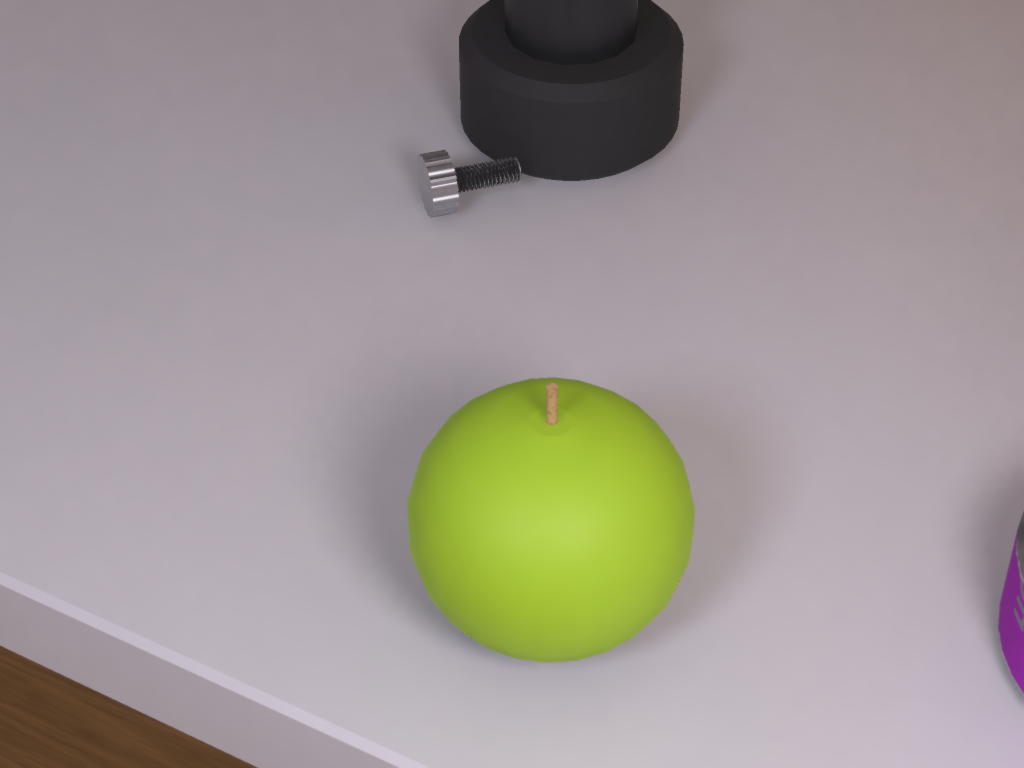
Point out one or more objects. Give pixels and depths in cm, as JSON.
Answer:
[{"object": "bolt", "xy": [452, 181], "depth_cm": 57.8}]

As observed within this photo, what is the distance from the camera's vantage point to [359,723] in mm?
446

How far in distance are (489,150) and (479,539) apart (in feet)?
0.686

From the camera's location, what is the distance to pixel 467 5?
0.681 meters

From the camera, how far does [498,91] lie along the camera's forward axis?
1.924ft

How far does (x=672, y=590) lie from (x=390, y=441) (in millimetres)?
106

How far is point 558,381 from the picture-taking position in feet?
1.470

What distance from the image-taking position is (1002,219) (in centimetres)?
58.7

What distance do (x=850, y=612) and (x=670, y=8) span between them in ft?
0.917

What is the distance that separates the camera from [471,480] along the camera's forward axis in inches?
16.80

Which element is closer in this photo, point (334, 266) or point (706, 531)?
point (706, 531)

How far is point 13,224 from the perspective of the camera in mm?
588

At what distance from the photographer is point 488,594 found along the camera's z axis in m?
0.426

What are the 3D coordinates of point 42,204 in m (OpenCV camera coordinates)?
(-0.142, -0.054, 0.595)

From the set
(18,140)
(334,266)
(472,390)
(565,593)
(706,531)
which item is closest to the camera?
(565,593)

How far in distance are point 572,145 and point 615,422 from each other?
0.572ft

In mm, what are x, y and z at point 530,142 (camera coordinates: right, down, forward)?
(6, -73, 592)

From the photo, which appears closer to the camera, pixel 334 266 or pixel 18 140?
pixel 334 266
